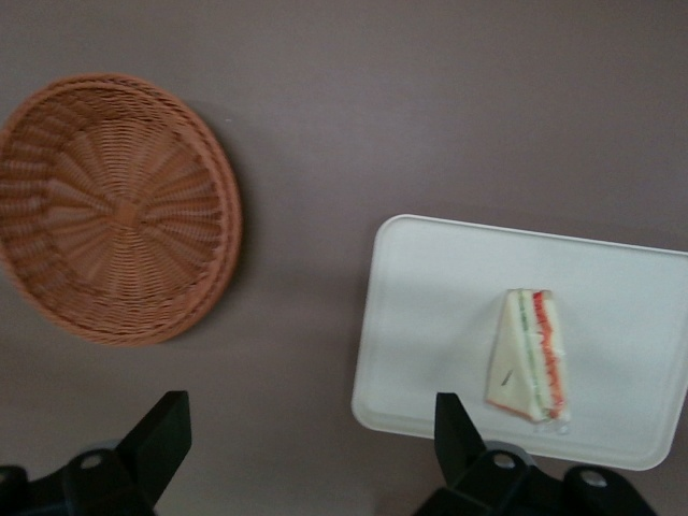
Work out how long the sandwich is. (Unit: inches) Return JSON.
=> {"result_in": 5.7}
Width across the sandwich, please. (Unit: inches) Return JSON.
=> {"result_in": 3.2}
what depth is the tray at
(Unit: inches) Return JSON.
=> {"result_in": 19.4}
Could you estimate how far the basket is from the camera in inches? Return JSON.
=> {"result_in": 19.1}
